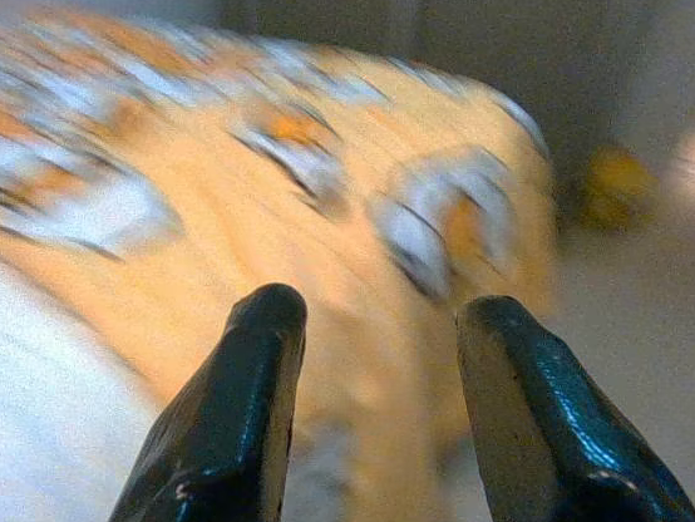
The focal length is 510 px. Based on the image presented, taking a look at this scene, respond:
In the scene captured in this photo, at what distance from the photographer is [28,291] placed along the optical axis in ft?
1.118

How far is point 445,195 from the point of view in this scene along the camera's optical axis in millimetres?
639

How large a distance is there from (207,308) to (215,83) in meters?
0.564

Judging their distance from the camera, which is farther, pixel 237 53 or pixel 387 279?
pixel 237 53

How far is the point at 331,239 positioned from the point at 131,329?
0.651 ft

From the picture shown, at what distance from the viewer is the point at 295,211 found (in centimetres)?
48.6

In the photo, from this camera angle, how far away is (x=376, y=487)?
0.412 m

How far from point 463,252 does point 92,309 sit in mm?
442

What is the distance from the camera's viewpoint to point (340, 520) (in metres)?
0.386

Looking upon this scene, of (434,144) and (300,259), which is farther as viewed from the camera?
(434,144)

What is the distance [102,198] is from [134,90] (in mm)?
373

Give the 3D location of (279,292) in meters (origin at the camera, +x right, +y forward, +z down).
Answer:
(-0.013, 0.101, 0.006)

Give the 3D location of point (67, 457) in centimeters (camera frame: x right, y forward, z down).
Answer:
(-14.5, 26.0, 10.1)

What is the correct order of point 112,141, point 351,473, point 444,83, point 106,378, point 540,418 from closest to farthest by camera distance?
point 540,418 → point 106,378 → point 351,473 → point 112,141 → point 444,83

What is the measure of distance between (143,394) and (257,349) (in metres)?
0.259

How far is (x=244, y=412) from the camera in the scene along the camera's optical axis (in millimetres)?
63

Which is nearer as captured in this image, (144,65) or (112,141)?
(112,141)

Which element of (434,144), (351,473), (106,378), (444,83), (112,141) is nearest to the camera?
(106,378)

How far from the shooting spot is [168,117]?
0.647 meters

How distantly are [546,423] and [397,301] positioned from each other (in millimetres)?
398

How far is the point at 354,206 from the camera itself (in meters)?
0.522

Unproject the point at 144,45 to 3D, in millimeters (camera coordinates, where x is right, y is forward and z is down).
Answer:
(-390, 991, -413)

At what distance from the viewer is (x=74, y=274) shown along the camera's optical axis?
1.168 feet
